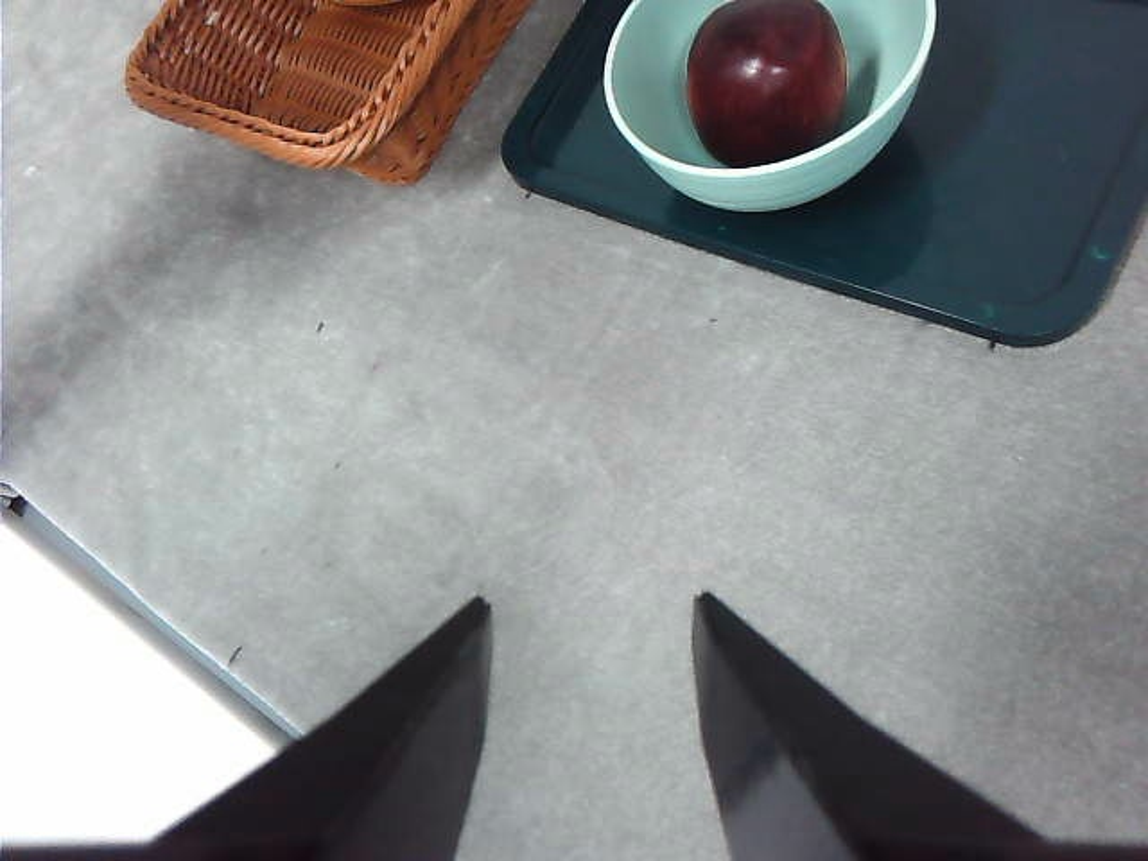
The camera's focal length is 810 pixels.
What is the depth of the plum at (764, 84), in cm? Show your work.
Actual span ~ 5.8 cm
Edge pixels: (687, 84), (845, 84)
Span in pixels = 845 - 687 = 158 px
Distance = focal length * actual span / span in pixels = 810 * 5.8 / 158 = 29.7 cm
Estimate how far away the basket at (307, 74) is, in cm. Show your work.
Actual span ~ 17.8 cm
Edge pixels: (128, 92), (472, 92)
Span in pixels = 472 - 128 = 344 px
Distance = focal length * actual span / span in pixels = 810 * 17.8 / 344 = 41.9 cm
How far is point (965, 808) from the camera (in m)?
0.070
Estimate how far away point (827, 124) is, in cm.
30.9
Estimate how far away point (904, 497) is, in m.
0.283
